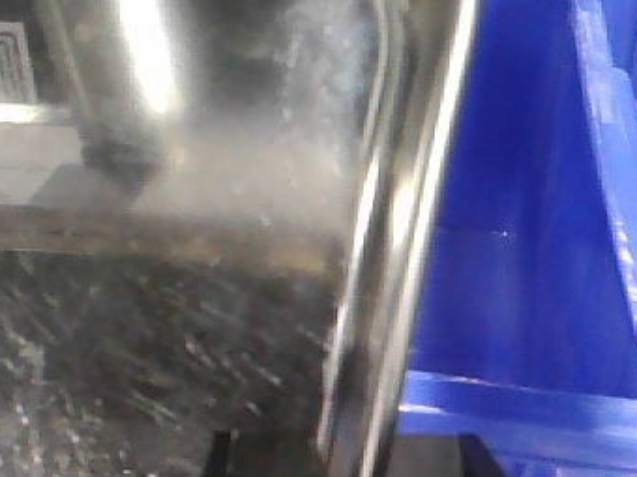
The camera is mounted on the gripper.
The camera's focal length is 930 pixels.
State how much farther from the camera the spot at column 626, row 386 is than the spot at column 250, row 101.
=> Roughly 144 mm.
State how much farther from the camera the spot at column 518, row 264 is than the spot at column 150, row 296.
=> Roughly 436 mm.
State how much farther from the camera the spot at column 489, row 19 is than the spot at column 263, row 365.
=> Roughly 398 mm.
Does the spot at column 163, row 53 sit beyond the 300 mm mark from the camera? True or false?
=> False.
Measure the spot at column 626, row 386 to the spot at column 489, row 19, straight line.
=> Roughly 312 mm.
